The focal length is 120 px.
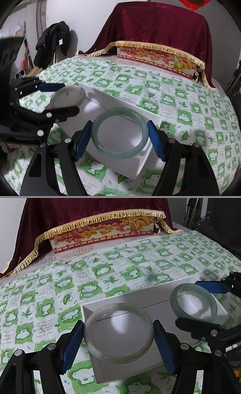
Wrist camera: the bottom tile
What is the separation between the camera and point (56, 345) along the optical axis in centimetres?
7.5

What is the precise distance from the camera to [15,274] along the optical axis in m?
0.308

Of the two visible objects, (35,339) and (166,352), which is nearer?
(166,352)

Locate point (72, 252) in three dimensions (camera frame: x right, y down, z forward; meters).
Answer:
(-0.164, -0.147, 0.378)

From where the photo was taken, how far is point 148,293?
0.169 meters

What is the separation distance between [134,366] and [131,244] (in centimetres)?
33.4

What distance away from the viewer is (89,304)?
0.492 feet

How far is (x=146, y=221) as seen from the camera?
1.332ft

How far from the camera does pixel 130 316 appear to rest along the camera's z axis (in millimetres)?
179

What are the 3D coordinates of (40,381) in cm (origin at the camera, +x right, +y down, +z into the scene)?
(-10.6, 11.7, 10.8)

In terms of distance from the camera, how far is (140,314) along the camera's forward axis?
4.95 inches

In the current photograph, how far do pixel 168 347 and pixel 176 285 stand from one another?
12.7 cm

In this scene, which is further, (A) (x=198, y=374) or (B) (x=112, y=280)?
(B) (x=112, y=280)

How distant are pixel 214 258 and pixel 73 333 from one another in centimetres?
44.5

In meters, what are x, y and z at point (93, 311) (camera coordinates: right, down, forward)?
(-0.035, 0.020, 0.159)

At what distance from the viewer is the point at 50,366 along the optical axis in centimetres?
5.6

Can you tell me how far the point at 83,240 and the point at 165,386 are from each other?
0.450 metres

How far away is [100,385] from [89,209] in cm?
42.9

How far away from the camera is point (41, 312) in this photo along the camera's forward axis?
192mm

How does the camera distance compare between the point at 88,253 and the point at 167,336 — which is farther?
the point at 88,253

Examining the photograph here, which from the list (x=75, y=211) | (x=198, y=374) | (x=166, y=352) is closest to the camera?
(x=166, y=352)

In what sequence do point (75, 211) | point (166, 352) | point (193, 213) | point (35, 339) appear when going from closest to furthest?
point (166, 352) → point (35, 339) → point (75, 211) → point (193, 213)

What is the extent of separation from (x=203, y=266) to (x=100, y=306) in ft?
0.976
